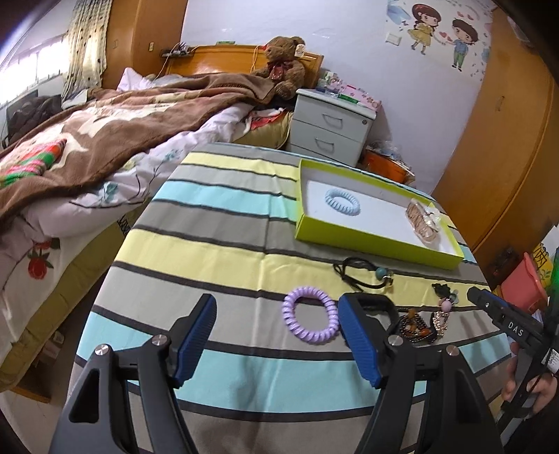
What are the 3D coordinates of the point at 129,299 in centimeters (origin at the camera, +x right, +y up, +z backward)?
(-12.6, -5.1, -14.9)

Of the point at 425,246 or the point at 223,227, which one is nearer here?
the point at 223,227

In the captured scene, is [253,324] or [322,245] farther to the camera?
[322,245]

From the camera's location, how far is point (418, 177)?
124.0cm

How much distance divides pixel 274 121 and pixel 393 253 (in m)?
0.924

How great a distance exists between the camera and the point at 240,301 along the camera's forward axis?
17.4 cm

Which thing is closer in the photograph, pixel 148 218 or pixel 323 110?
pixel 148 218

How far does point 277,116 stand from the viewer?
3.118 feet

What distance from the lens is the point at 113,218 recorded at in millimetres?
359

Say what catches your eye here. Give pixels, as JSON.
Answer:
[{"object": "purple spiral hair tie", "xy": [310, 320]}]

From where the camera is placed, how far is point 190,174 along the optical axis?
29.2cm

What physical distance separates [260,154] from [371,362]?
1.235ft

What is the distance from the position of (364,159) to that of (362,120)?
0.345 metres

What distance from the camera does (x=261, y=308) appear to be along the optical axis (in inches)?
6.82

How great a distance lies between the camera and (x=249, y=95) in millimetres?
822

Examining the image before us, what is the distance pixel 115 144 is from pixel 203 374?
1.907ft

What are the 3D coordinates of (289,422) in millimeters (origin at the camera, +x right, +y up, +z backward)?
(9, -128, -111)

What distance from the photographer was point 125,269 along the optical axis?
6.57 inches
